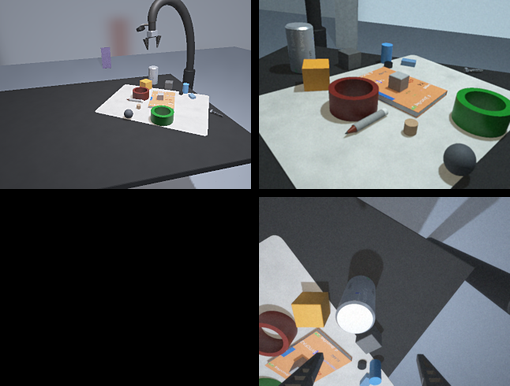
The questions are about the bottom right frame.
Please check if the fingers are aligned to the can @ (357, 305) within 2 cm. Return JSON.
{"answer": false}
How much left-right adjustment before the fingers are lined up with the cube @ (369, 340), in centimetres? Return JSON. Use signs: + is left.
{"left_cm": 2.3}
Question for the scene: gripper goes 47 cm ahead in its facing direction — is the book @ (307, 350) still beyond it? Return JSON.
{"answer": false}
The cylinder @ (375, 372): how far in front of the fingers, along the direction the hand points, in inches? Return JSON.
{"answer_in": 7.8}
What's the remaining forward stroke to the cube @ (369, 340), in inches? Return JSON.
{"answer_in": 7.6}
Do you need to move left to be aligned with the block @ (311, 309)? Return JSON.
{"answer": true}
